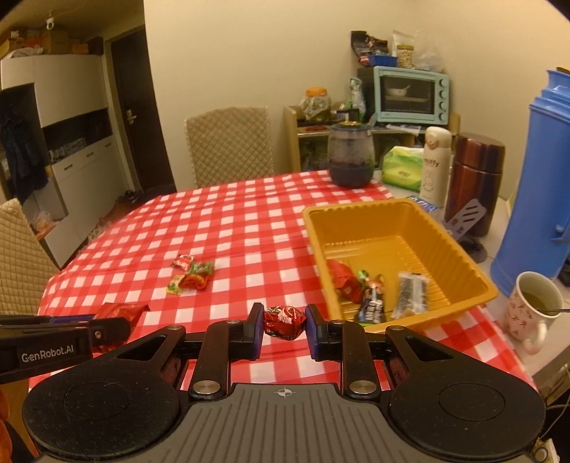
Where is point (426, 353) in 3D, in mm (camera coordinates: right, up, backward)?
(47, -35, -74)

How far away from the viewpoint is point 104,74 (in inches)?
84.32

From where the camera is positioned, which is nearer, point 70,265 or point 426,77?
point 70,265

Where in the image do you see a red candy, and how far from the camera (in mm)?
(284,322), 130 mm

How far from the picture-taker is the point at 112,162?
8.348ft

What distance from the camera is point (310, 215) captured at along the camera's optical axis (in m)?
0.46

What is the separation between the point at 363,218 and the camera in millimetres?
465

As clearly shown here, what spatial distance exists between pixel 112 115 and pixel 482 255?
11.683ft

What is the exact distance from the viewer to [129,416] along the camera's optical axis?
1.62 inches

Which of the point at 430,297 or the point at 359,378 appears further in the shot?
the point at 430,297

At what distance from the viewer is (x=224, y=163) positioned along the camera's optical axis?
4.272 ft

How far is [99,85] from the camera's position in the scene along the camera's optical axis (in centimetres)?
212.2

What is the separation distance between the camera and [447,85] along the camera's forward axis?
102.5 centimetres

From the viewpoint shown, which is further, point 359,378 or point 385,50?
point 385,50

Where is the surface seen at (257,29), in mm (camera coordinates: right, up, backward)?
(-149, 1212, -1119)

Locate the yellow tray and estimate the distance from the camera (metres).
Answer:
(460,306), 0.244 metres

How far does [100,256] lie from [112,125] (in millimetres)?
2980

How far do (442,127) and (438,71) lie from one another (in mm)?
334

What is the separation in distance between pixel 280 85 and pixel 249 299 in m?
1.34
